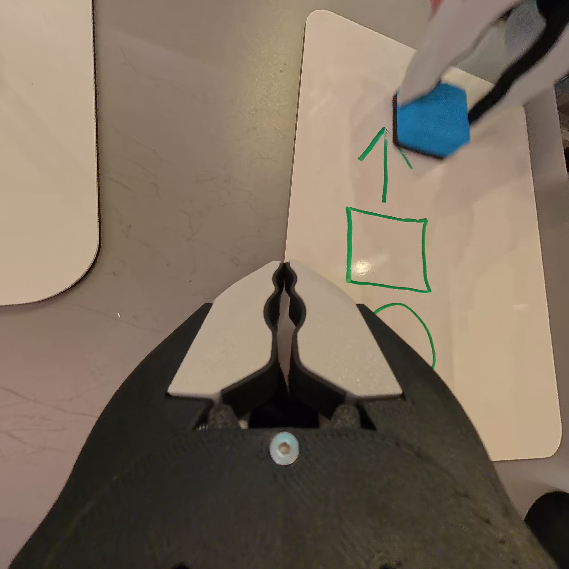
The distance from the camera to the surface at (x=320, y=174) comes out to 16.4 centimeters.
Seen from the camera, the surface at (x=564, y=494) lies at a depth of 17.2 centimeters.
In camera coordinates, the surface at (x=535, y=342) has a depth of 19.0 centimeters.
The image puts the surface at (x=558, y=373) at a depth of 19.2 centimeters.
